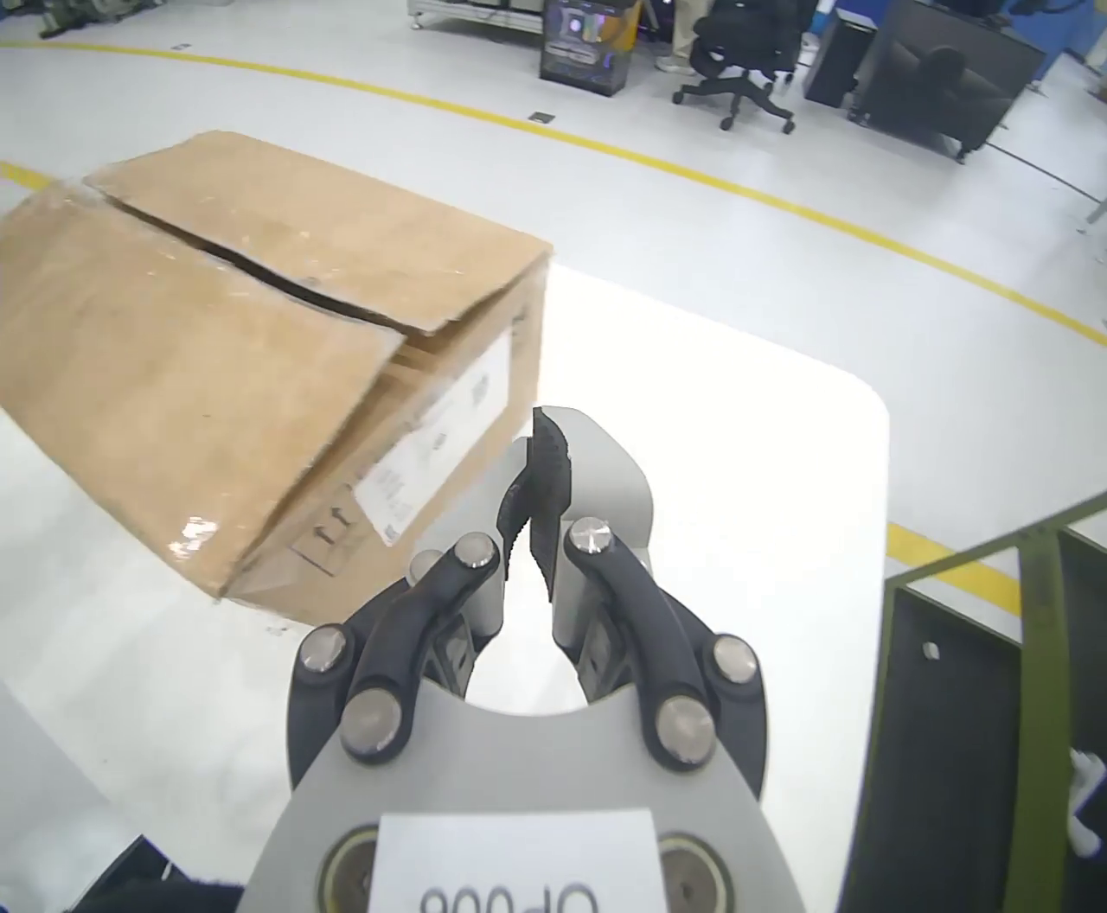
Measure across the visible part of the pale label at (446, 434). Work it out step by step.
Physical size ≈ 12.5 cm
Edges: (368, 521), (508, 368)
Size in the image = √((508 − 368)² + (521 − 368)²) = 207 px
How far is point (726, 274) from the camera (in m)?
1.481
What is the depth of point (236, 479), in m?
0.156
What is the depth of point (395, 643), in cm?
6.7
